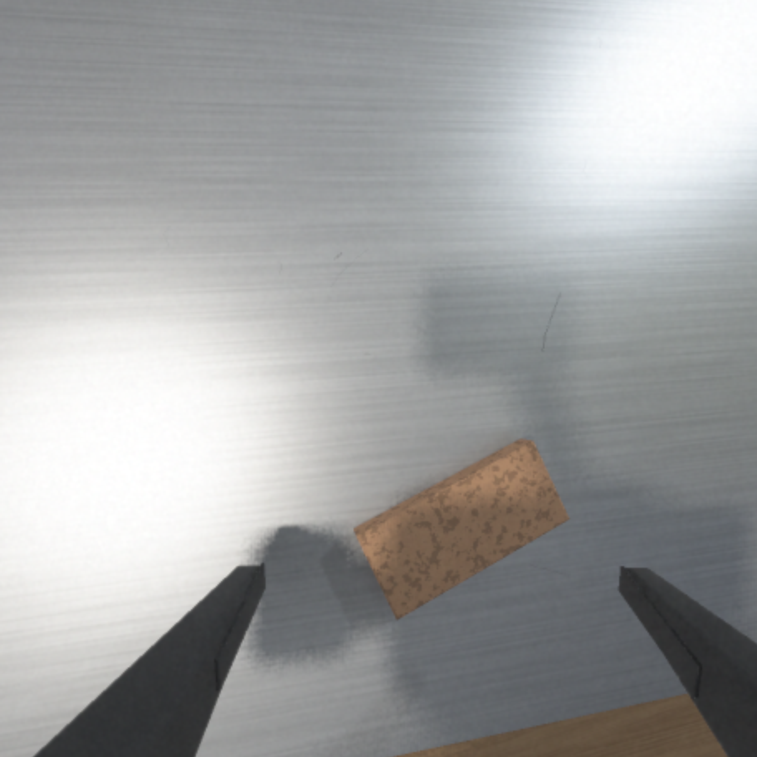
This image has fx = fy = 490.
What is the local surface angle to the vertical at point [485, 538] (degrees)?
90
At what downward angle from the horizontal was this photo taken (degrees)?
81
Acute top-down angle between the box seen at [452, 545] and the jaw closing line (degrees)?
26
